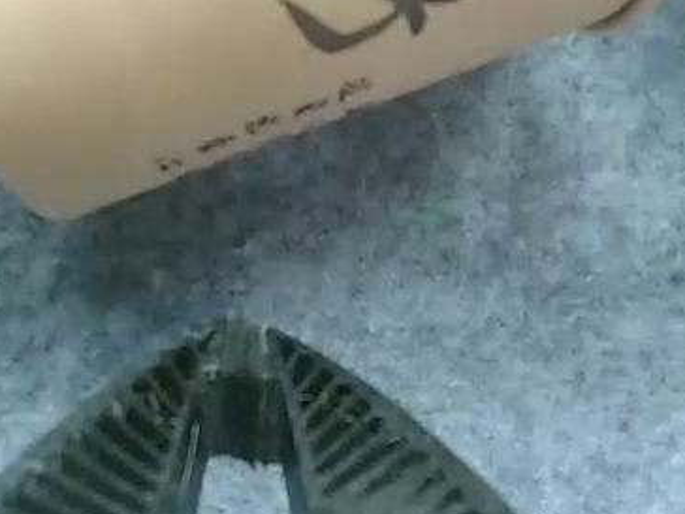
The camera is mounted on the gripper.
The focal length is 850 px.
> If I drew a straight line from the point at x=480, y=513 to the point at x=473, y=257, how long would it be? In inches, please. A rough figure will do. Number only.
3
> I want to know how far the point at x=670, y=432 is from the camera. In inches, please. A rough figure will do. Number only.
6
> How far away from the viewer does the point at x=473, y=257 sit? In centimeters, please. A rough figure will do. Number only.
15
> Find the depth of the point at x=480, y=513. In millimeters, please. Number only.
93
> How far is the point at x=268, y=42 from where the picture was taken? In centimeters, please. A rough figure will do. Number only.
9
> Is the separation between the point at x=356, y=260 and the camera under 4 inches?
No.
